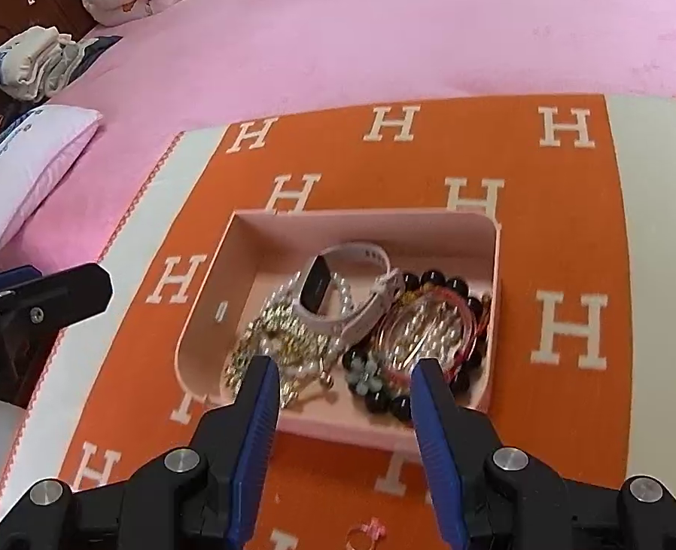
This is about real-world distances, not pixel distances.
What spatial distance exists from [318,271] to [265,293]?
0.055 m

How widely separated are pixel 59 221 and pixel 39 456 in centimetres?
58.8

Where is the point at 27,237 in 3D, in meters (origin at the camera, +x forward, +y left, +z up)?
(0.790, 0.638, 0.071)

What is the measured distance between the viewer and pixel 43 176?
2.660 feet

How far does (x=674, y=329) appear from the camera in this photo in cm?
21.1

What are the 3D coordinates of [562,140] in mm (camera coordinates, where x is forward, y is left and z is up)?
(311, -171, 101)

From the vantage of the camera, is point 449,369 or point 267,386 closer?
point 267,386

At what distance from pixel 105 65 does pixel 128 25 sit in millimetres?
362

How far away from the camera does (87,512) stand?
0.224 ft

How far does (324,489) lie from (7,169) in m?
0.940

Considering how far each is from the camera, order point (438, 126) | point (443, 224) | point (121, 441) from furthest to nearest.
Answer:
point (438, 126)
point (121, 441)
point (443, 224)

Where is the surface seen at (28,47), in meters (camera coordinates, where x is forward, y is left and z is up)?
(1.162, 1.056, 0.760)

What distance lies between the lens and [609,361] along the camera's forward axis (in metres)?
0.218

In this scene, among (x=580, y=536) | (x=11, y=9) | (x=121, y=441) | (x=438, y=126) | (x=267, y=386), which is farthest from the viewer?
(x=11, y=9)

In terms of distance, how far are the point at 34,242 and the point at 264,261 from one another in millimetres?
716

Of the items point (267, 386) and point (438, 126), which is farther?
point (438, 126)

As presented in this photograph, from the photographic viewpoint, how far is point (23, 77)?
116.2 cm

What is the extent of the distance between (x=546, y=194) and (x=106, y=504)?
305 millimetres

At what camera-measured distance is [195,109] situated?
31.32 inches

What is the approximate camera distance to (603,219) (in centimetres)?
26.5

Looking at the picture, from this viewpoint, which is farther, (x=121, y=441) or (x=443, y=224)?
(x=121, y=441)

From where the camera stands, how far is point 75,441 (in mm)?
307

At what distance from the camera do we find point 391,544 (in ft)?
0.676
